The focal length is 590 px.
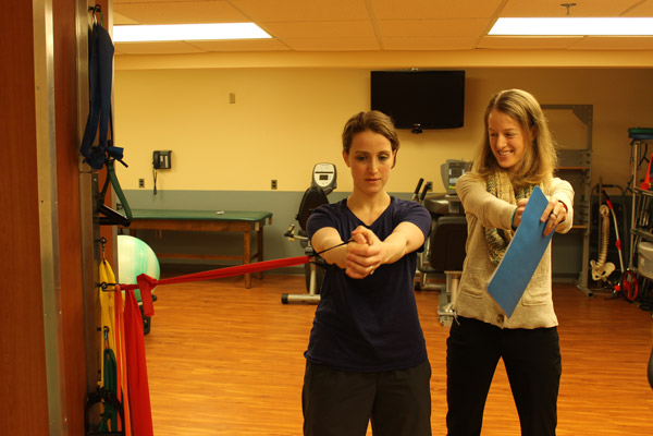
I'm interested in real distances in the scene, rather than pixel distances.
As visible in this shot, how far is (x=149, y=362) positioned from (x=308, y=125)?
3665 mm

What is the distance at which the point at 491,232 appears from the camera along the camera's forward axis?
175 cm

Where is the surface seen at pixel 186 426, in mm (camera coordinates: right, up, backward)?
(-730, -1089, -3096)

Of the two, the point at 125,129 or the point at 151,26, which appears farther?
the point at 125,129

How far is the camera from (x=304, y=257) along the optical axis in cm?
187

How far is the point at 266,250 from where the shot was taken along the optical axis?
7.21 m

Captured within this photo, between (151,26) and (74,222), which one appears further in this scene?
(151,26)

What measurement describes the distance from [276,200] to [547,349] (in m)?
5.54

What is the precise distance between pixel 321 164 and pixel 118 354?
448 centimetres

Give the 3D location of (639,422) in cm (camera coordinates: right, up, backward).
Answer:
(168, -110, -318)

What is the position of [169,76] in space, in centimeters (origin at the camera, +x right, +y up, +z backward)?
(-189, 169, -711)

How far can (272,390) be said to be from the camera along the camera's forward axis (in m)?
3.58

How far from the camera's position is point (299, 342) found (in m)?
4.52

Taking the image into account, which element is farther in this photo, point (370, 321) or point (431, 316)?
point (431, 316)

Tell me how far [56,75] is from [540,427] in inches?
70.0

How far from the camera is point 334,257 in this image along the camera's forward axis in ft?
4.95

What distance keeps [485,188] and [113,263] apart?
4.45 feet

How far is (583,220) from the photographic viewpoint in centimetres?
634

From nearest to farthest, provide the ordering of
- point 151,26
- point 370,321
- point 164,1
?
point 370,321 → point 164,1 → point 151,26

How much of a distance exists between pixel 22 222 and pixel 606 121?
20.7ft

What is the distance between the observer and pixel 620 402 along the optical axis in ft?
11.3

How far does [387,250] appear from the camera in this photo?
4.77 ft

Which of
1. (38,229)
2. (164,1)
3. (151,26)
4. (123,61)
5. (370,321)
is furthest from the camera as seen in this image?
(123,61)
